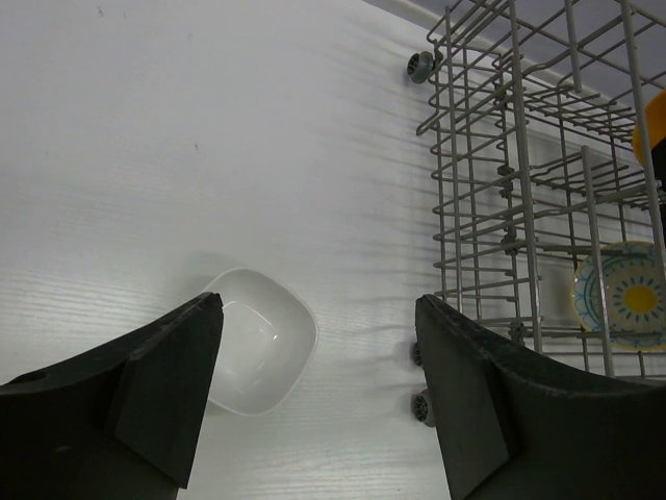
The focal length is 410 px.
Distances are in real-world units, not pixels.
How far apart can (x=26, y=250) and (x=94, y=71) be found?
16.4 cm

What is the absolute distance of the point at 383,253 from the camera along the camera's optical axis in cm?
43.0

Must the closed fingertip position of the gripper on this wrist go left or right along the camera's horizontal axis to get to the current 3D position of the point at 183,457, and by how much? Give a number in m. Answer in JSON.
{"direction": "left", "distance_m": 0.036}

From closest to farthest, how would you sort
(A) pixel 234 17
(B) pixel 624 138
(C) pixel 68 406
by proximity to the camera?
(C) pixel 68 406 → (A) pixel 234 17 → (B) pixel 624 138

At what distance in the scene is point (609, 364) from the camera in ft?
0.83

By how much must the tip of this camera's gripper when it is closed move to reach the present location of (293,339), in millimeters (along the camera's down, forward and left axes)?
(56, 204, 31)

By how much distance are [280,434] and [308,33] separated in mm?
413

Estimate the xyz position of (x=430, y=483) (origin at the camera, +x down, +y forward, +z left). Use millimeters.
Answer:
(225, 399, -93)

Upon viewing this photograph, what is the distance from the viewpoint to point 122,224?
33.4 centimetres

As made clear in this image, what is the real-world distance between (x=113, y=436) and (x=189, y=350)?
0.04 m

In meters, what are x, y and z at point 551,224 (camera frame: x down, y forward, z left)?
(-0.040, 0.519, -0.276)

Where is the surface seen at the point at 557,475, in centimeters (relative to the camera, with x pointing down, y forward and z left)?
(3.3, 6.1, -3.4)

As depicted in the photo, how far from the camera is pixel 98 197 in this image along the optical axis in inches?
13.04

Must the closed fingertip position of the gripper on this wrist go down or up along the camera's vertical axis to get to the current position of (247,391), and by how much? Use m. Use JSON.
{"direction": "down", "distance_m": 0.095}

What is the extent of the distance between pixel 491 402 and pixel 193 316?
0.08 m

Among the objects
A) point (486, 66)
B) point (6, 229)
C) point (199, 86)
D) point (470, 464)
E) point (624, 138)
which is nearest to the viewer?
point (470, 464)

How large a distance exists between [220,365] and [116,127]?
0.22 metres

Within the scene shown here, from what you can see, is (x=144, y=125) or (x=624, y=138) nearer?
(x=144, y=125)

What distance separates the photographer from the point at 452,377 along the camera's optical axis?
104 mm

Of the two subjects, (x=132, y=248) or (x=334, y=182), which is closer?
(x=132, y=248)

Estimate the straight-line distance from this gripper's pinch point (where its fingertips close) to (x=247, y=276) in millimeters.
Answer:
192

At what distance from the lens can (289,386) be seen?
1.065 feet

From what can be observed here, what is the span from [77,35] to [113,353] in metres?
0.38

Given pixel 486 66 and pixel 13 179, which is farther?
pixel 486 66

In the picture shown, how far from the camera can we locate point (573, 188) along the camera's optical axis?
0.54 metres

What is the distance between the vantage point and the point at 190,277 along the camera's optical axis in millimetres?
348

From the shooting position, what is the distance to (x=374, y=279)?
0.42 meters
